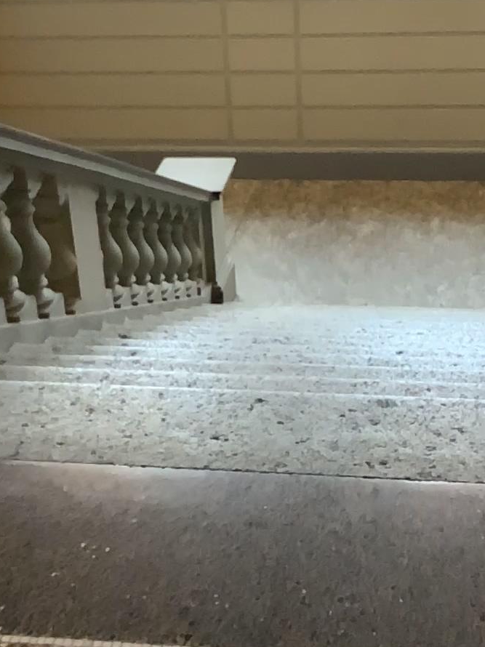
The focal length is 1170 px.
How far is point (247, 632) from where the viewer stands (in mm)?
2084

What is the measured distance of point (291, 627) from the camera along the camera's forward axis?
2091 millimetres

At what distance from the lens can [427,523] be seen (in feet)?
7.66

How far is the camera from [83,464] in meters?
2.59

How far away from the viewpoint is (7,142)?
3832 millimetres

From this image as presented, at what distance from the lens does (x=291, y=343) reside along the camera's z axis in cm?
350

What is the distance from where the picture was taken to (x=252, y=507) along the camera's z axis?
2418mm

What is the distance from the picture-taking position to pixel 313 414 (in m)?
2.80
